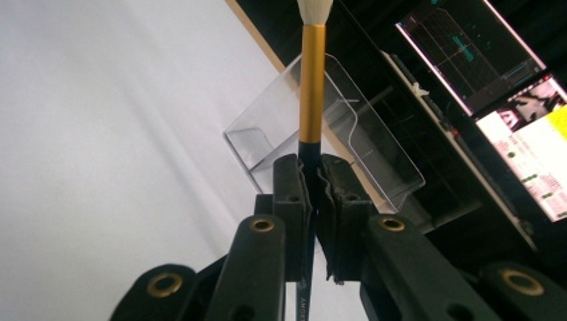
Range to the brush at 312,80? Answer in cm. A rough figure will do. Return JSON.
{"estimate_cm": 10}

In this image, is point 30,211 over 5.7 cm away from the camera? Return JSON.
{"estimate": true}

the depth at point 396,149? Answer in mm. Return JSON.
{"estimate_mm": 236}

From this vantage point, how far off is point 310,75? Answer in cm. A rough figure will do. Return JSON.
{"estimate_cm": 10}

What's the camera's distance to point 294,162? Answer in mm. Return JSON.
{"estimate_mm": 104}

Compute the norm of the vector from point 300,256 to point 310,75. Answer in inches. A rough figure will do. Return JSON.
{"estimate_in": 2}

